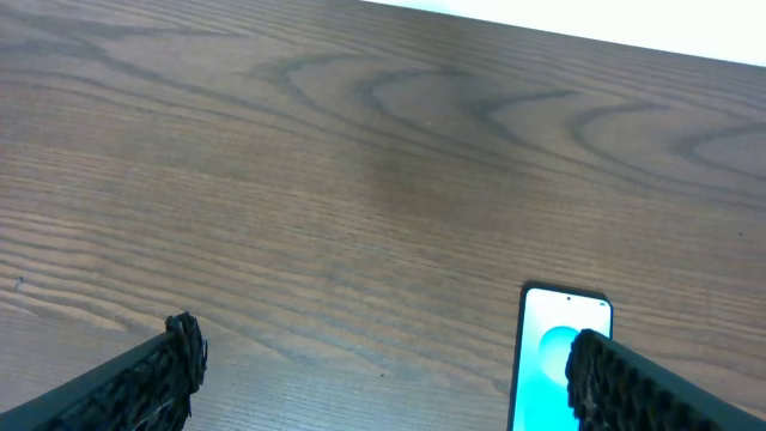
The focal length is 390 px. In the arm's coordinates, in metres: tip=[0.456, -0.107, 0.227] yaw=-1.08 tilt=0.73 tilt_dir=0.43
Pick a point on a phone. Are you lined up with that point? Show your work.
Phone: pixel (563, 310)
Spot straight below the gripper: (368, 332)
Offset right in the image: about 0.160 m
Offset up in the image: about 0.018 m
Image right, in the arm's axes = (cos(yaw), sin(yaw)) = (cos(-1.08), sin(-1.08)) = (0.471, -0.882)
Image up, in the arm's axes = (-sin(yaw), cos(yaw)) = (0.882, 0.471)
Move = offset right * image right + offset up * image up = 0.160 * (0.471, -0.882) + 0.018 * (0.882, 0.471) = (0.091, -0.133) m
Target = tip + move = (0.456, -0.107) + (0.091, -0.133) = (0.547, -0.240) m
Length of the move = sqrt(0.091^2 + (-0.133)^2) = 0.161 m
Lined up (within 0.02 m)? 0.161 >= 0.02, so no
